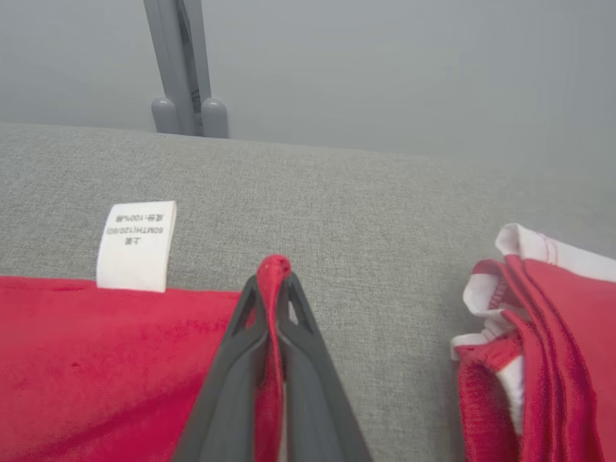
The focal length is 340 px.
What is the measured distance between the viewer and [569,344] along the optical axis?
11.8 centimetres

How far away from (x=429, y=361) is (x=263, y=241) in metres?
0.100

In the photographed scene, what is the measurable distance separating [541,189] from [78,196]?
0.303 m

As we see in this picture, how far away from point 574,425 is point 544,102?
49.2 cm

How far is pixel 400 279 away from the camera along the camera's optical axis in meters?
0.183

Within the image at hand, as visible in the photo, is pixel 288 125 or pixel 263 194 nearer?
pixel 263 194

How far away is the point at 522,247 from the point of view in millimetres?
151

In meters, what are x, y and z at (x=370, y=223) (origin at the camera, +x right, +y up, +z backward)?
(0.036, 0.004, -0.208)

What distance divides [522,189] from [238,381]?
24.9 cm

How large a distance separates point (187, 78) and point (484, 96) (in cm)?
40.4

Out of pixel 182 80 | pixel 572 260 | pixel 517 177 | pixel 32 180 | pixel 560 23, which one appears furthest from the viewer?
pixel 182 80

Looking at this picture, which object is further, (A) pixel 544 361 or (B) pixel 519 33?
(B) pixel 519 33

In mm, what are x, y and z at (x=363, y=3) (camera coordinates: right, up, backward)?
(62, 260, -415)

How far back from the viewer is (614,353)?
12.3 centimetres

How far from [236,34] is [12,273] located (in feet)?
1.328

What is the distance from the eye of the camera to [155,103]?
512 millimetres

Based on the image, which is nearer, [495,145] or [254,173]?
[254,173]

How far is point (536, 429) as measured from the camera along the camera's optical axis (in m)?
0.104

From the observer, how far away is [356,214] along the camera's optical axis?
212 millimetres

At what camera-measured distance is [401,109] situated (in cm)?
50.4

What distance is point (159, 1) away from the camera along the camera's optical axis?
418 mm

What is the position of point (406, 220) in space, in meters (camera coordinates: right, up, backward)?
(0.058, 0.006, -0.213)

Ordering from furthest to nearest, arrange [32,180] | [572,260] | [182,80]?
1. [182,80]
2. [32,180]
3. [572,260]
